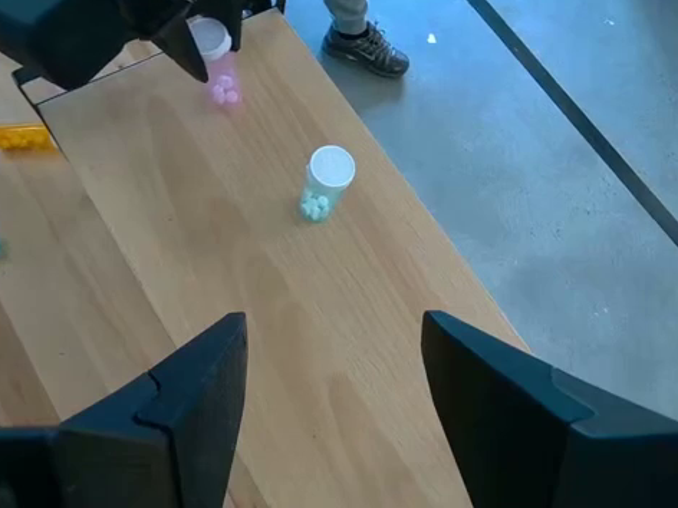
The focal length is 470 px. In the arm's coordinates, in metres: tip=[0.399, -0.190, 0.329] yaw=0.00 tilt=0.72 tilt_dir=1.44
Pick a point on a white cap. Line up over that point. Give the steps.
White cap: pixel (332, 165)
Spot straight below the gripper: (281, 385)
Error right in the picture ~ 0.023 m
Error up in the picture ~ 0.116 m
Picture right, in the arm's axes = (cos(yaw), sin(yaw)) = (cos(0.00), sin(0.00)) = (1.000, 0.000)
Picture up, in the arm's axes = (-sin(yaw), cos(yaw)) = (0.000, 1.000)
Move = error right * picture right + error up * picture up = 0.023 * (1.000, 0.000) + 0.116 * (0.000, 1.000) = (0.023, 0.116) m
Target = tip + move = (0.399, -0.190) + (0.023, 0.116) = (0.422, -0.074) m
Length of the move = sqrt(0.023**2 + 0.116**2) = 0.118 m
Lined up already (within 0.02 m)? 0.118 >= 0.02, so no
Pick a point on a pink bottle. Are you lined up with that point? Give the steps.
Pink bottle: pixel (210, 33)
Spot straight below the gripper: (281, 385)
Error right in the picture ~ -0.054 m
Error up in the picture ~ 0.221 m
Picture right, in the arm's axes = (cos(yaw), sin(yaw)) = (cos(0.00), sin(0.00)) = (1.000, 0.000)
Picture up, in the arm's axes = (-sin(yaw), cos(yaw)) = (0.000, 1.000)
Move = error right * picture right + error up * picture up = -0.054 * (1.000, 0.000) + 0.221 * (0.000, 1.000) = (-0.054, 0.221) m
Target = tip + move = (0.399, -0.190) + (-0.054, 0.221) = (0.345, 0.031) m
Length of the move = sqrt((-0.054)**2 + 0.221**2) = 0.228 m
Lined up (within 0.02 m)? 0.228 >= 0.02, so no
